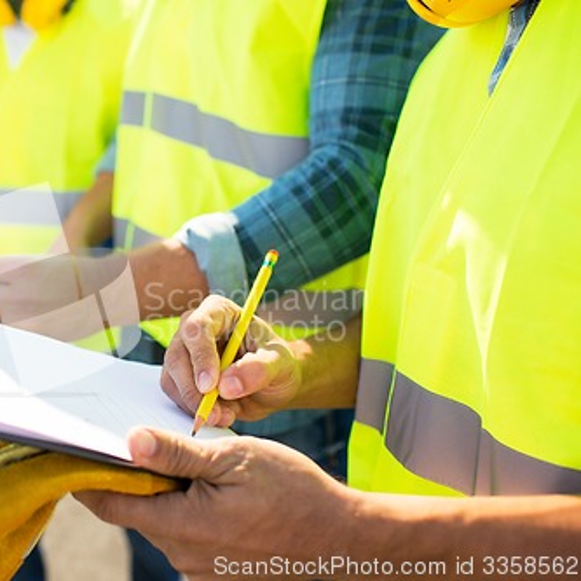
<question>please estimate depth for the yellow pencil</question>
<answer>117 cm</answer>
